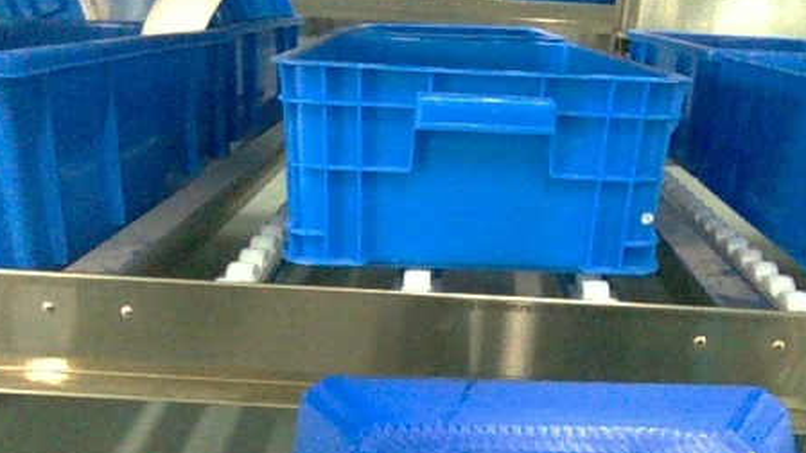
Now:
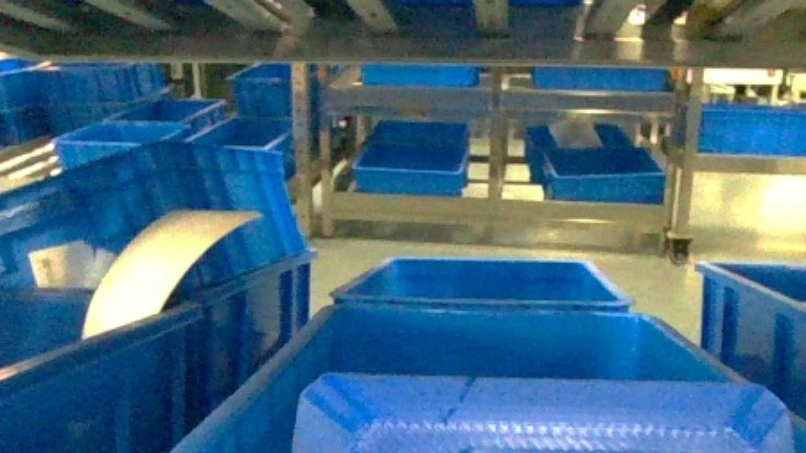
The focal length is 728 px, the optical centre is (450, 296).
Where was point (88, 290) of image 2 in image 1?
[135, 21]
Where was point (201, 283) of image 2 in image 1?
[224, 19]
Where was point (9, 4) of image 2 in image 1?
out of view
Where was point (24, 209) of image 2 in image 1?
out of view
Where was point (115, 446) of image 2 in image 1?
[187, 122]
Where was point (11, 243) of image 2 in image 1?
out of view
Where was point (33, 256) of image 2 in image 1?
out of view
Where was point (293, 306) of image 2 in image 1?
hidden
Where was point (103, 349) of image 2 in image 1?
[179, 42]
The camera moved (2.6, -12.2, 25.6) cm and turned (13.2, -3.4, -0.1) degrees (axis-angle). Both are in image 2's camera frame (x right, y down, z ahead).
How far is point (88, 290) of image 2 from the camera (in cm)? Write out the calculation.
In image 1: (135, 21)
Lens distortion: small
Without the rotation = (135, 21) rotated by (-13.2, 3.4, 0.1) degrees = (201, 204)
Disparity in x = 201 - 88 = 113 px
Pixels from centre = 201 - 450 = -249 px
Depth = (focal length * move right - pixels from centre * move ahead) / disparity = (728 * 2.6 - (-249) * 25.6) / 113 = (1892.8 - (-6374.4)) / 113 = 8267.2 / 113 = 73.2 cm
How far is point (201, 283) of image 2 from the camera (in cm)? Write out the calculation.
In image 1: (224, 19)
Lens distortion: small
Without the rotation = (224, 19) rotated by (-13.2, 3.4, 0.1) degrees = (282, 201)
Disparity in y = 201 - 283 = -82 px
Pixels from centre = 201 - 296 = -95 px
Depth = (focal length * move down - pixels from centre * move ahead) / disparity = (728 * (-12.2) - (-95) * 25.6) / (-82) = (-8881.6 - (-2432)) / (-82) = -6449.6 / (-82) = 78.7 cm
